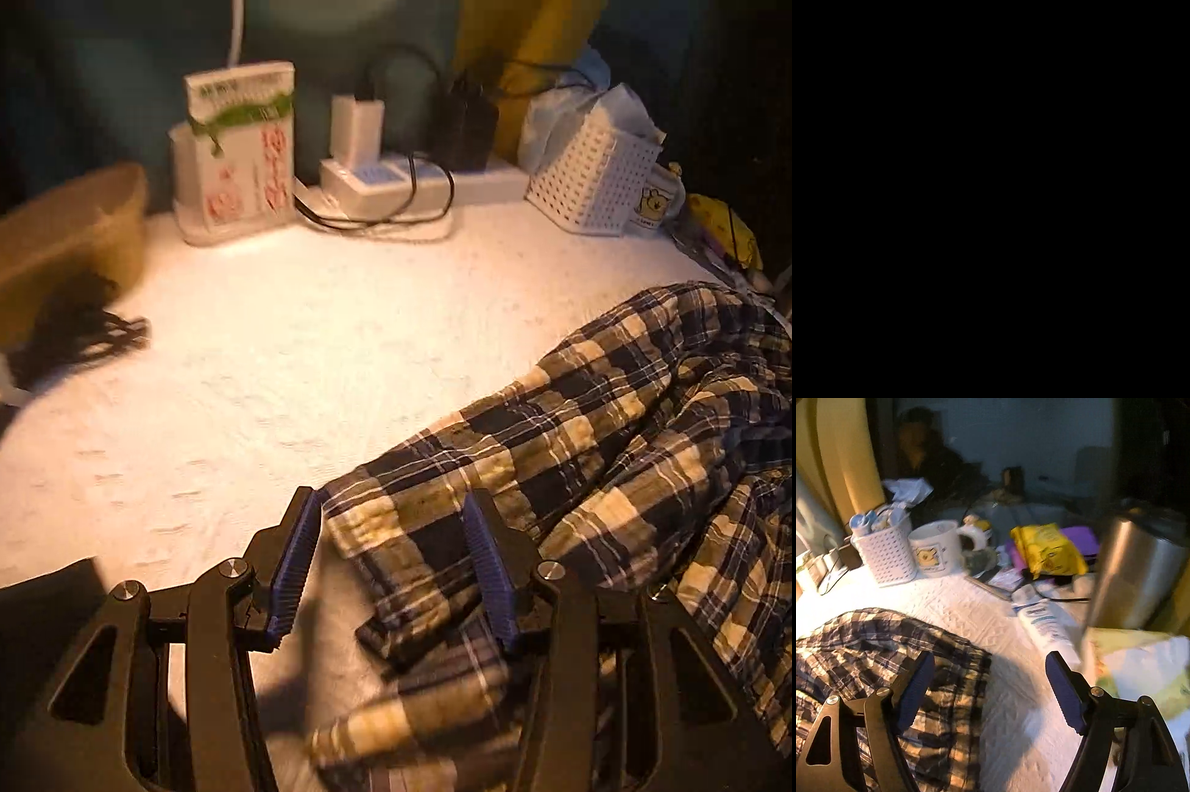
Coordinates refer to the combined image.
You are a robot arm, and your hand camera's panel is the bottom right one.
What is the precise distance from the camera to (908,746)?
0.107 metres

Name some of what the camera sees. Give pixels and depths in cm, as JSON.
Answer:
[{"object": "white basket", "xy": [886, 555], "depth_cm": 29.9}]

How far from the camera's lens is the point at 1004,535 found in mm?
395

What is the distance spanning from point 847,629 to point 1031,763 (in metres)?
0.278

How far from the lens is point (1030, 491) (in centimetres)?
41.3

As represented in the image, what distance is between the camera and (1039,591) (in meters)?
0.279

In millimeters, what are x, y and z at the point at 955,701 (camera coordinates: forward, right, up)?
(147, -34, -96)

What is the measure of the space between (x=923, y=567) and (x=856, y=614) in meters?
0.154

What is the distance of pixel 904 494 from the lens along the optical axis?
0.330 metres

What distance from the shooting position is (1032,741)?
12.9 centimetres

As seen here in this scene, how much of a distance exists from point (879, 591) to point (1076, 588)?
364 millimetres

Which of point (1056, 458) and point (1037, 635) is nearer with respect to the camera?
point (1037, 635)

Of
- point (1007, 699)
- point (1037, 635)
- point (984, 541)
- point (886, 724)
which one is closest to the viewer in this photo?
point (886, 724)

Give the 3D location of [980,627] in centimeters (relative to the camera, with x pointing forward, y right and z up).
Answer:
(24.3, -1.7, -4.2)

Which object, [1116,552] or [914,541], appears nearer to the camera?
[1116,552]

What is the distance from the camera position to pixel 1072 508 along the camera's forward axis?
18.04 inches

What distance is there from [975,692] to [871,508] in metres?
0.401

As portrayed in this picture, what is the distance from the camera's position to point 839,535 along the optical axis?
326 millimetres
